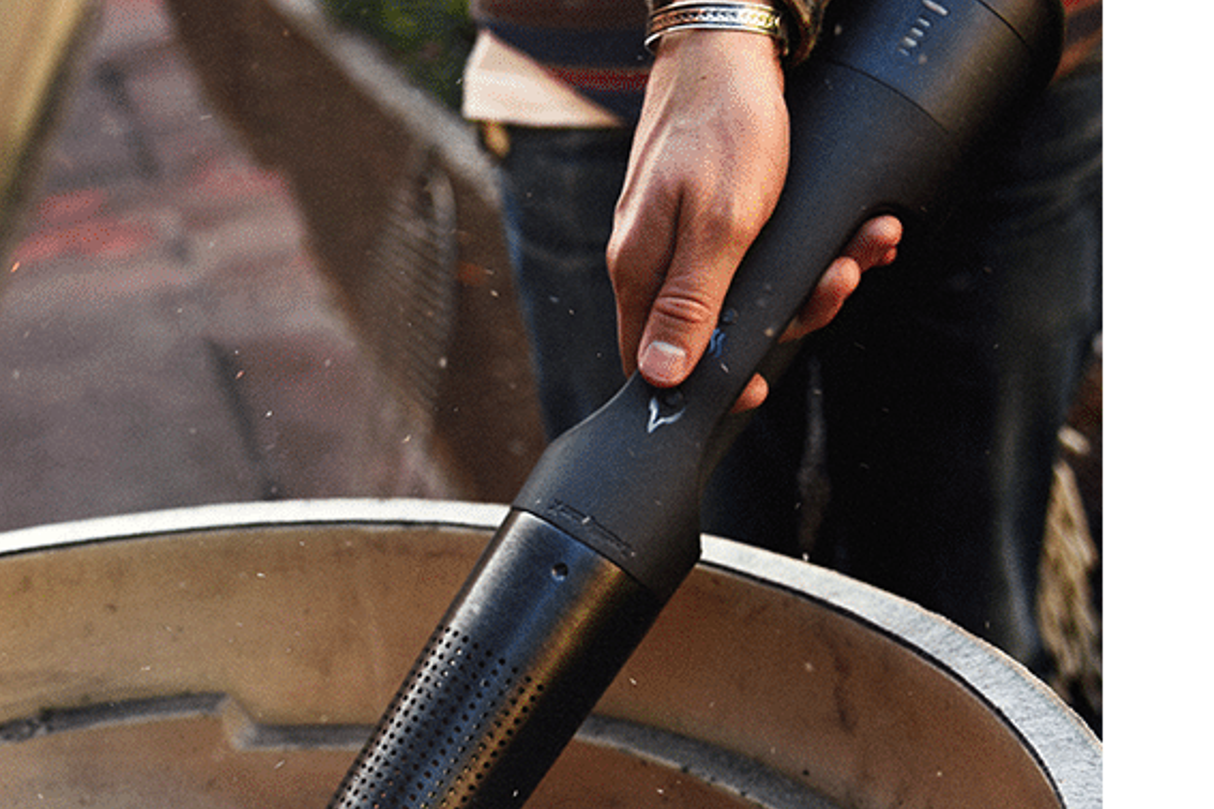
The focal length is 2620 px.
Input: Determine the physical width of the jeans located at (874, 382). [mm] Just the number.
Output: 324
